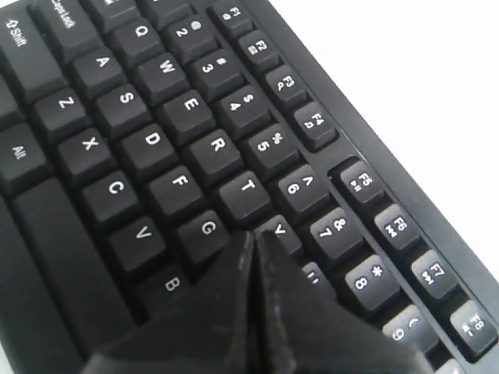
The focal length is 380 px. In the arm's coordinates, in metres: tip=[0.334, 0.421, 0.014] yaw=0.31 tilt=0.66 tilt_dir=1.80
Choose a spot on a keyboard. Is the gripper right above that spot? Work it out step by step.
Keyboard: at (157, 149)
Going straight down, the gripper lands at: (252, 279)
Offset right in the picture ≈ -0.034 m
Offset up in the picture ≈ 0.044 m
Picture right, in the arm's axes = (cos(yaw), sin(yaw)) = (cos(0.31), sin(0.31)) = (0.952, 0.305)
Picture up, in the arm's axes = (-sin(yaw), cos(yaw)) = (-0.305, 0.952)
Move = offset right * picture right + offset up * picture up = -0.034 * (0.952, 0.305) + 0.044 * (-0.305, 0.952) = (-0.046, 0.032) m
Goal = tip + move = (0.334, 0.421) + (-0.046, 0.032) = (0.288, 0.453) m
Distance to move = sqrt((-0.046)^2 + 0.032^2) = 0.056 m
Lined up (within 0.02 m)? 0.056 >= 0.02, so no
